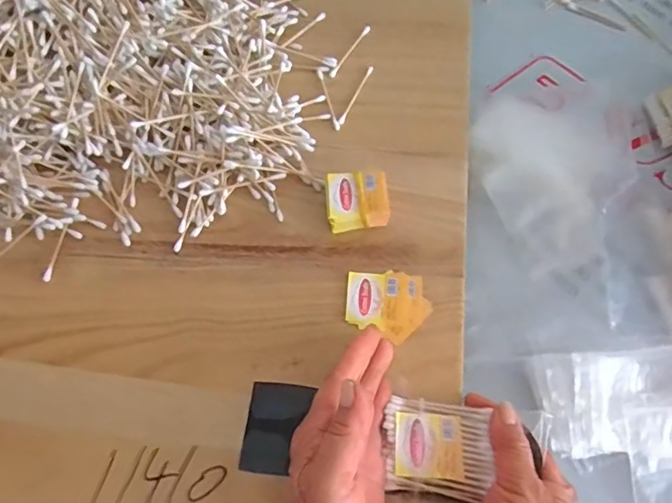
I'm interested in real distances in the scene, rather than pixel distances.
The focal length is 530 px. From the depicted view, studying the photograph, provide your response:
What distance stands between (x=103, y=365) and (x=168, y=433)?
0.074 metres

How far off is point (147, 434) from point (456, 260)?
0.842 feet

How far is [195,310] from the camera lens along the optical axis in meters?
0.400

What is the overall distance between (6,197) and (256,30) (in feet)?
0.853

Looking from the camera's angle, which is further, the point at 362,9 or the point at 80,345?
the point at 362,9

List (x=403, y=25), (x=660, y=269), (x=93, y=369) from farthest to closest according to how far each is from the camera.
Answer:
(x=403, y=25) → (x=660, y=269) → (x=93, y=369)

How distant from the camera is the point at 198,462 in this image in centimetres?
35.4

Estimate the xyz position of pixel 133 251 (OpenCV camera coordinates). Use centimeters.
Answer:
(-16.2, 0.0, 42.3)

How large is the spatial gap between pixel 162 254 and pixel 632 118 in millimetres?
457

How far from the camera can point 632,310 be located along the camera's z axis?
0.420 m

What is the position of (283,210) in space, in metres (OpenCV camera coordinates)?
(-0.043, -0.034, 0.433)

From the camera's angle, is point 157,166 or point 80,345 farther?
point 157,166

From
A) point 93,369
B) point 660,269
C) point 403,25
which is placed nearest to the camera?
point 93,369

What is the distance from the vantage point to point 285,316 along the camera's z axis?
39.4cm

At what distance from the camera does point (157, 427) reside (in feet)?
1.202

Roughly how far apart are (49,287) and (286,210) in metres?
0.196

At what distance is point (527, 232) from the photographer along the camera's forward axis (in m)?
0.459

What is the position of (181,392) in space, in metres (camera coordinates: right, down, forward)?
(-0.110, 0.101, 0.378)

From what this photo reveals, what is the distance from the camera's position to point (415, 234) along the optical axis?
0.421 meters

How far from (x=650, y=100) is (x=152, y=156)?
467 mm

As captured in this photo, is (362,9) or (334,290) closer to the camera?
(334,290)

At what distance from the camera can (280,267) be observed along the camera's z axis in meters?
0.406

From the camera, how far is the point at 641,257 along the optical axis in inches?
17.17
